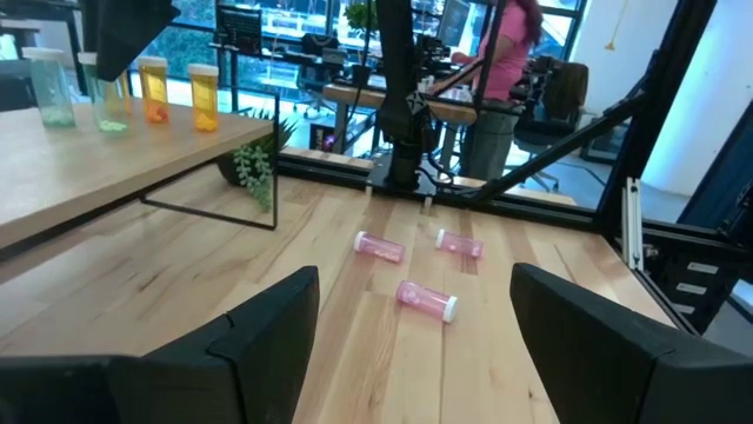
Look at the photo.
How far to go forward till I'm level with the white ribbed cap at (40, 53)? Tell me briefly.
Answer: Looks like 23.2 centimetres.
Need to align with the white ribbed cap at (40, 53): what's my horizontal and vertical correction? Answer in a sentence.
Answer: Go 28.4 centimetres to the left and 7.4 centimetres up.
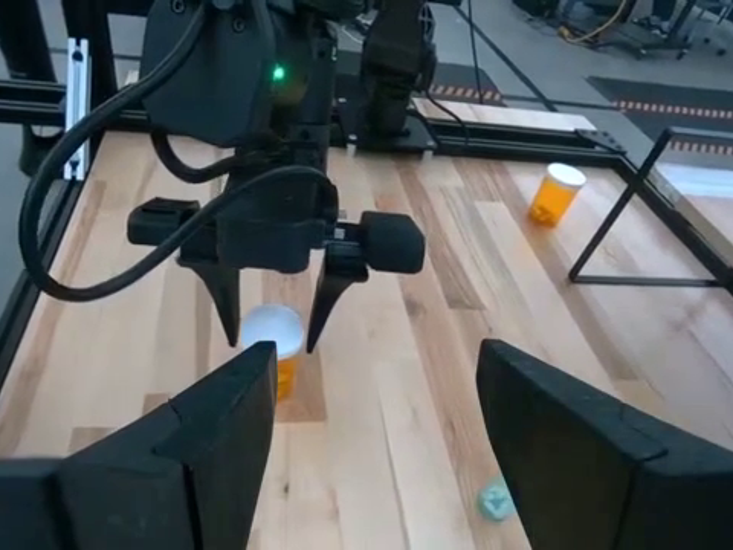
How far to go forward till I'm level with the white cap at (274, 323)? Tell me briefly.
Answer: Looks like 21.6 centimetres.
